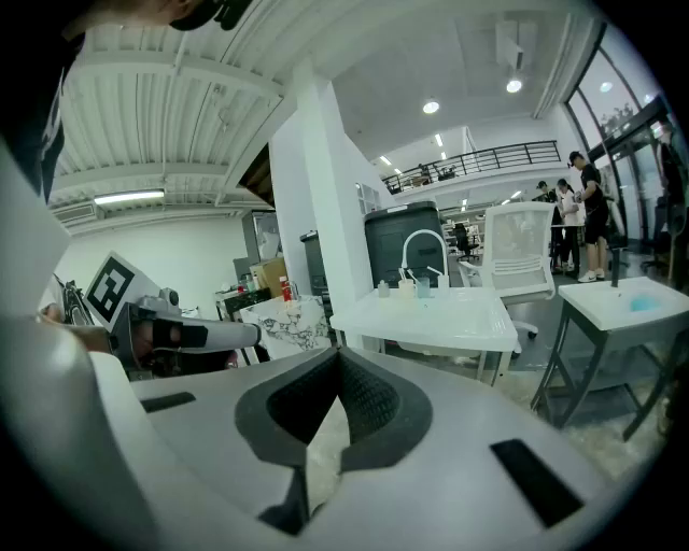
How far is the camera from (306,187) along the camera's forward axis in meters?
1.961

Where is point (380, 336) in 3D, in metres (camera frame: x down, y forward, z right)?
(0.262, 0.606, 0.148)

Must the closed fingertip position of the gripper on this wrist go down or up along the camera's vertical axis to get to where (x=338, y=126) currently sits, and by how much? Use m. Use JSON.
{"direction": "up", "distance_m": 1.103}

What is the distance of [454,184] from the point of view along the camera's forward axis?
176.24 inches

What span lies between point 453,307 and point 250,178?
11.387ft

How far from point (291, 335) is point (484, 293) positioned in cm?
109.4

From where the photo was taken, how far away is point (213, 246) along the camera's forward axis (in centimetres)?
329.2

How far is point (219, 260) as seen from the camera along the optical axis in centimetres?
337.5

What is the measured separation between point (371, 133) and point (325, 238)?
17.596ft

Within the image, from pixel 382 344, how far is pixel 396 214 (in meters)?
0.903

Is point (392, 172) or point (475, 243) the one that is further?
point (392, 172)

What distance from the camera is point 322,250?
1.045 meters

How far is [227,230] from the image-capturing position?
3.561 m

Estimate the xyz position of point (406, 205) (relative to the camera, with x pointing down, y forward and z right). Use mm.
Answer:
(-407, 938, 395)

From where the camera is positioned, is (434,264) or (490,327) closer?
(490,327)

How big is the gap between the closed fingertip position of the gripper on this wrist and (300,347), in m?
1.026

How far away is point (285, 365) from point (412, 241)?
42.52 inches

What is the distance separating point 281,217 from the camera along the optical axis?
1.698 meters

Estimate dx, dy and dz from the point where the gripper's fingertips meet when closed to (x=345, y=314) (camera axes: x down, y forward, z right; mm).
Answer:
(169, 683, 16)

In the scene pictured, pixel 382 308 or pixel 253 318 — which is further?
pixel 253 318

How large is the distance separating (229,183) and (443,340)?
11.677 ft

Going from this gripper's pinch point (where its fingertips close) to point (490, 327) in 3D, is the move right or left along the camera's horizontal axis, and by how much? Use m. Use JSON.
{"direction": "right", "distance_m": 0.492}

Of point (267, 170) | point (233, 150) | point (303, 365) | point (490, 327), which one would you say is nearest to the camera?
point (303, 365)

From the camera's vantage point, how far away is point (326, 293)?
154.9cm

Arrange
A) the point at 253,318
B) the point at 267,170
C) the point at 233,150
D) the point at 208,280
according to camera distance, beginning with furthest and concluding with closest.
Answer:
the point at 208,280, the point at 267,170, the point at 233,150, the point at 253,318

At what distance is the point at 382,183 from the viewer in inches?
143.03

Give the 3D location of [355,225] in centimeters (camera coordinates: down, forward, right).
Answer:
(-28.6, 101.5, 8.1)
